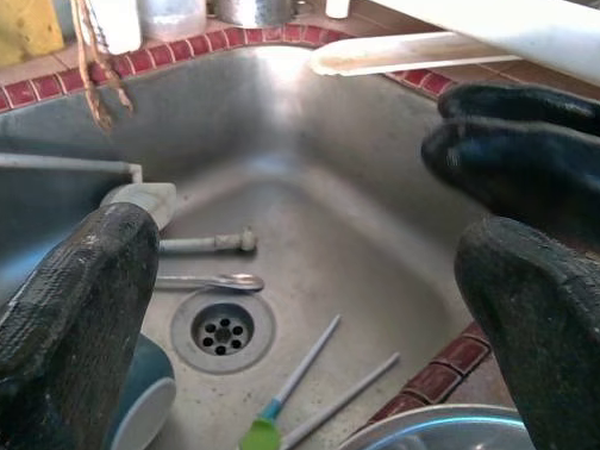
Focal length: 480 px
Query: What's the grasp width for the drain at (222,331)?
Result: approx. 8.3 cm
Query: The blue mug at (148,393) — depth?
Result: approx. 28.0 cm
Query: depth from camera for the spoon at (241,282)
Result: approx. 42.4 cm
Query: Distance, the drain at (222,331) to the spoon at (241,282)?
Result: approx. 4.9 cm
